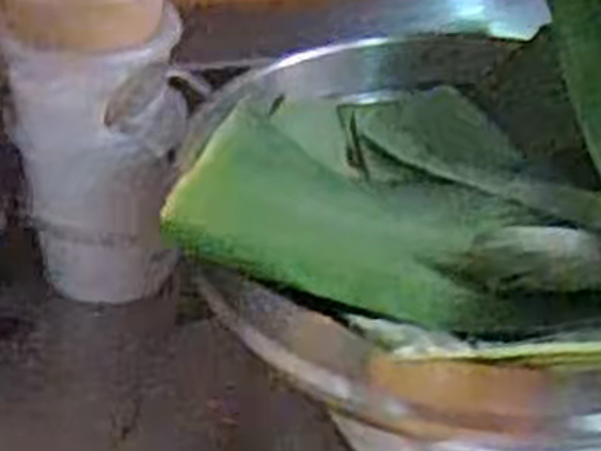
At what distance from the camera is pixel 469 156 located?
820 mm

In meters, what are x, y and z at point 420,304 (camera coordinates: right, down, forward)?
(0.060, 0.039, 0.612)

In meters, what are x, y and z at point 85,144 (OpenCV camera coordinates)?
(-0.136, -0.051, 0.787)

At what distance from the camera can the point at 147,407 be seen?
83.7 centimetres

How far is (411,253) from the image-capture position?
66.3cm

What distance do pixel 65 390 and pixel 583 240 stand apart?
0.381 m

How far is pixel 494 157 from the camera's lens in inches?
32.24

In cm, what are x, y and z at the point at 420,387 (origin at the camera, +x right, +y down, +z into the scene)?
(6.2, 8.4, 64.2)

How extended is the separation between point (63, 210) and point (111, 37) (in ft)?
0.400

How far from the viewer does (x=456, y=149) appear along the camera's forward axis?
0.826 m

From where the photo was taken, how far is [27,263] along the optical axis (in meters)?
0.833

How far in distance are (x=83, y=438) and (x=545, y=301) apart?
1.199ft

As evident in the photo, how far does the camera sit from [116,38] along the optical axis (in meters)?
0.764

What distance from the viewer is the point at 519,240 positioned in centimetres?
65.1

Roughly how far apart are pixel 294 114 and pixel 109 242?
0.488 ft

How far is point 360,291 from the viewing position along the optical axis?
0.609 metres
